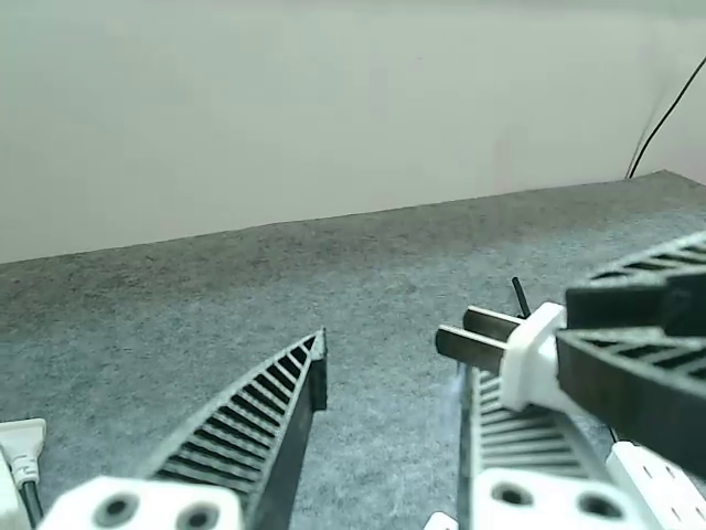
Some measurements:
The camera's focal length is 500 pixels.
Q1. distance camera the white two-prong plug seen at (528, 354)
A1. 3.7 inches

Q2. hey which is further back, the spot at (481, 241) or the spot at (603, 502)
A2. the spot at (481, 241)

Q3. How far is the white two-prong plug seen at (528, 354) from the wall seen at (331, 110)?
A3. 15.9 inches

Q4. dist the spot at (664, 224) to the spot at (166, 72)?
A4. 21.3 inches

Q5. When you look at this photo, can you tell me which of the two, the spot at (166, 72) or the wall seen at (331, 110), is positioned farther away from the camera that took it?
A5. the wall seen at (331, 110)

